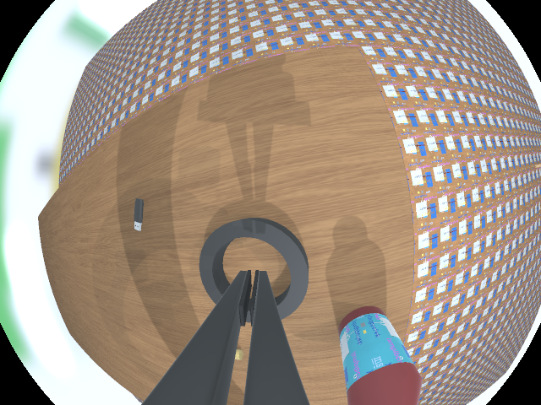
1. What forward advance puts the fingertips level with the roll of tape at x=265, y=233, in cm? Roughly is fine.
4
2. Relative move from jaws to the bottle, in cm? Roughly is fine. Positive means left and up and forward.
[-9, -6, -4]
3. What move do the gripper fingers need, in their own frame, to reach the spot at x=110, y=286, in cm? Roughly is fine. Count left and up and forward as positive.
[31, -13, 13]
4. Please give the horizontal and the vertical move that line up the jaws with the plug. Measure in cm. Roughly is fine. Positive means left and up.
[17, 3]
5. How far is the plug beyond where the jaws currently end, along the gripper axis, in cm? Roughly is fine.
10
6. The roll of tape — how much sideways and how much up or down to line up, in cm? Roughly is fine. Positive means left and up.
[-1, 2]
